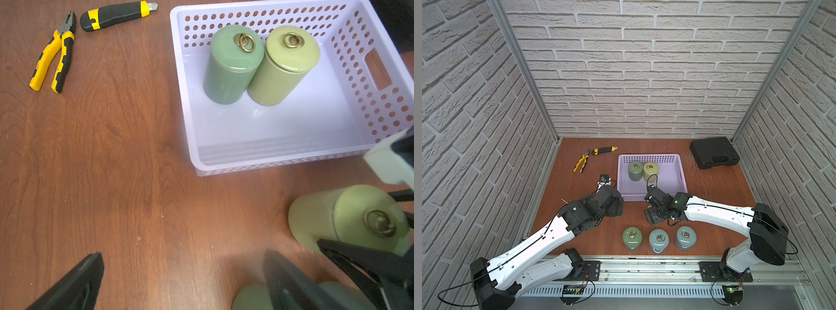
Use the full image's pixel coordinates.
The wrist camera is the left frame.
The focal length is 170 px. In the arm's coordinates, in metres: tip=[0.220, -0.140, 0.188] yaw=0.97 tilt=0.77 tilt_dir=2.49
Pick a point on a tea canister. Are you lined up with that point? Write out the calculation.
Tea canister: pixel (337, 214)
Where the gripper would land if lowered straight down: (179, 231)
Gap right in the picture ~ 0.163 m
Gap up in the picture ~ 0.022 m
Picture right, in the arm's axes = (cos(yaw), sin(yaw)) = (cos(0.97), sin(0.97)) = (0.565, 0.825)
Picture up, in the arm's axes = (-sin(yaw), cos(yaw)) = (-0.825, 0.565)
Move = gap right * picture right + gap up * picture up = 0.163 * (0.565, 0.825) + 0.022 * (-0.825, 0.565) = (0.074, 0.147) m
New position = tip + move = (0.220, -0.140) + (0.074, 0.147) = (0.294, 0.007) m
Distance to move = sqrt(0.074**2 + 0.147**2) = 0.165 m
Lined up (within 0.02 m)? 0.165 >= 0.02, so no
